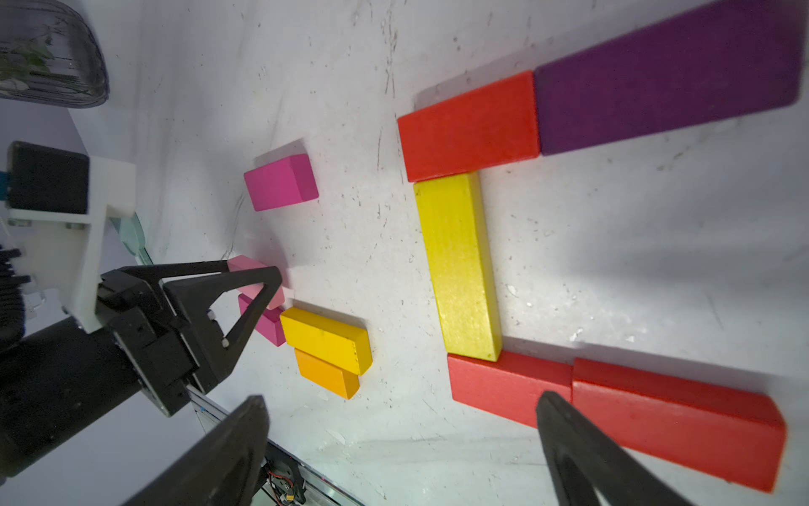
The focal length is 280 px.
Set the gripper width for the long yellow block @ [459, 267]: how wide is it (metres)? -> 0.031 m.
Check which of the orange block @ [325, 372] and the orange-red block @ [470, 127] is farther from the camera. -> The orange block.
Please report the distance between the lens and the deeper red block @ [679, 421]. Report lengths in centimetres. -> 10.8 cm.
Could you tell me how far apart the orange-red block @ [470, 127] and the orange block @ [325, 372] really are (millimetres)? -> 210 mm.
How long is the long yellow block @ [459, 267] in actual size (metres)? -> 0.089 m.
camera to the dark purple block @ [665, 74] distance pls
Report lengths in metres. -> 0.082 m.
